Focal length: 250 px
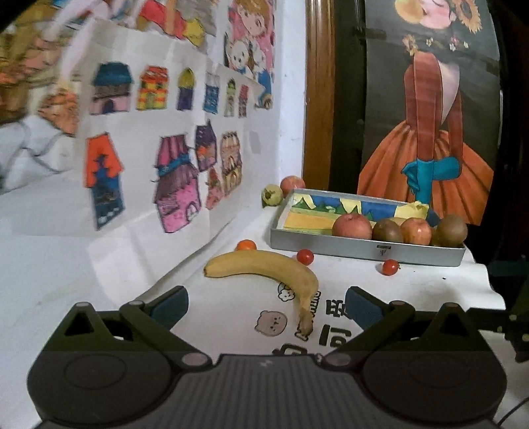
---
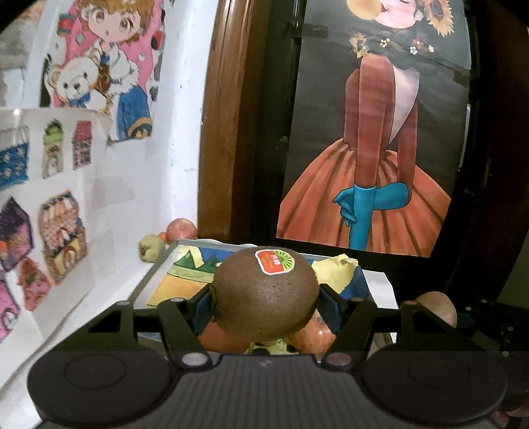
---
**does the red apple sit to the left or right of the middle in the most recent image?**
Left

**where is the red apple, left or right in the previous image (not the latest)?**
Right

